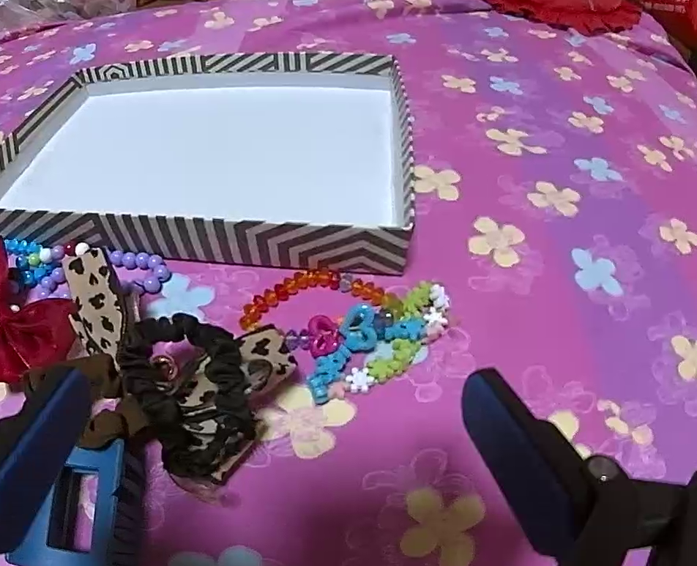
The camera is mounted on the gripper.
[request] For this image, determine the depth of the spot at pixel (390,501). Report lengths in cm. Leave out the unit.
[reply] 17.3
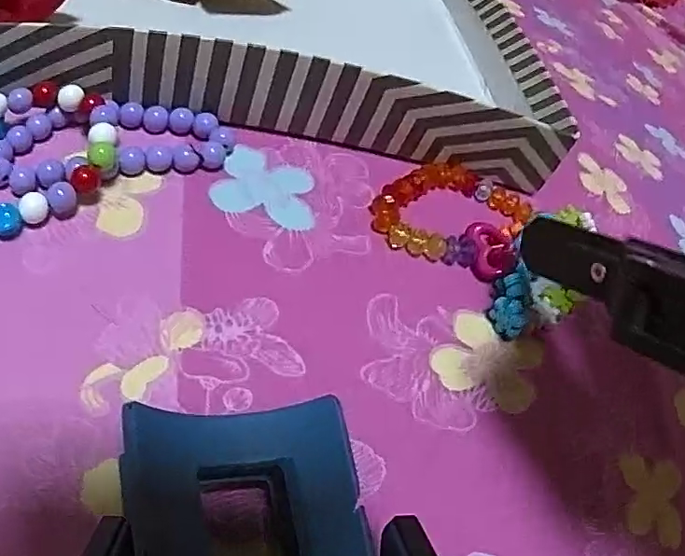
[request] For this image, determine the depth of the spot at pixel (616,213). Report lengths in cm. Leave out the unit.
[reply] 27.3
